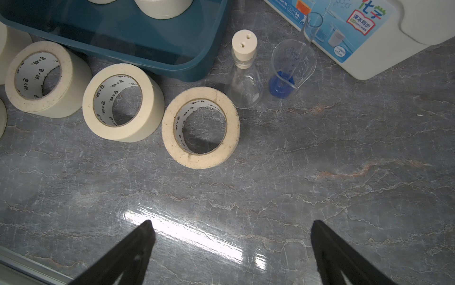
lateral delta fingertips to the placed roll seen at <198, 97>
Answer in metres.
0.053 m to the left

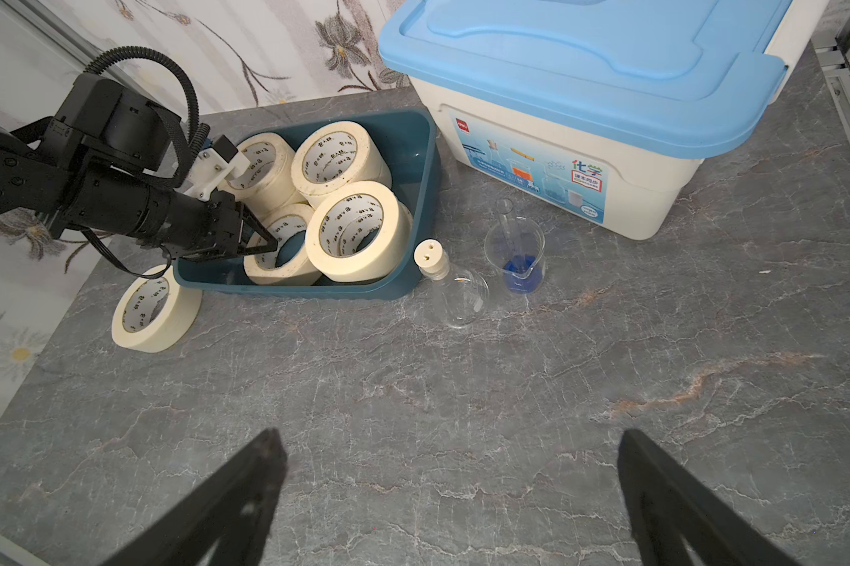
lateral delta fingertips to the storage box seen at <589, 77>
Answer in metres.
0.099 m to the right

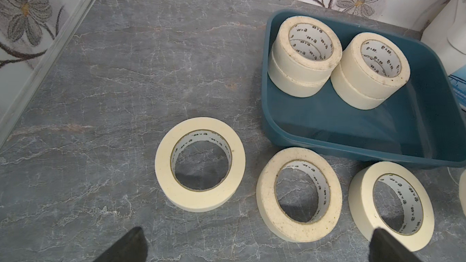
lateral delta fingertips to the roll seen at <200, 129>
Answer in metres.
0.077 m to the left

